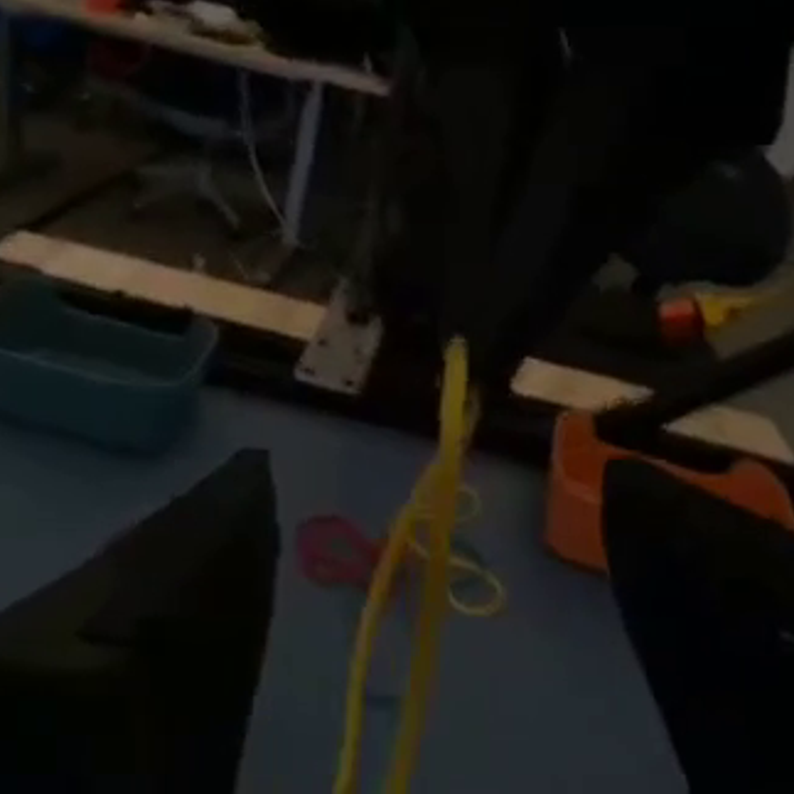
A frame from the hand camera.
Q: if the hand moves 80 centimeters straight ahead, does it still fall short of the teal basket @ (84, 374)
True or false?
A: false
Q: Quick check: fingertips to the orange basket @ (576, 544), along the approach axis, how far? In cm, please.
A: Close to 33.3 centimeters.
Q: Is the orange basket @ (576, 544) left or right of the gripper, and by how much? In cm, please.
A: Approximately 11.3 centimeters right.
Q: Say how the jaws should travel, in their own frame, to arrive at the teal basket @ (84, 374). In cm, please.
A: Move 18.8 centimeters left, 11.7 centimeters down and 34.9 centimeters forward.
